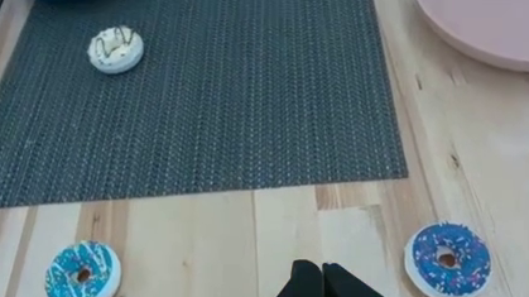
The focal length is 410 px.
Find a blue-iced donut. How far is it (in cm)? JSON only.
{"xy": [455, 282], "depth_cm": 23.6}
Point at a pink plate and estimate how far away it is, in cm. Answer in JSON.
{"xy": [505, 19], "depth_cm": 34.5}
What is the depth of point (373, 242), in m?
0.270
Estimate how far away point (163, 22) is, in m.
0.401
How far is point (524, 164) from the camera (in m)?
0.284
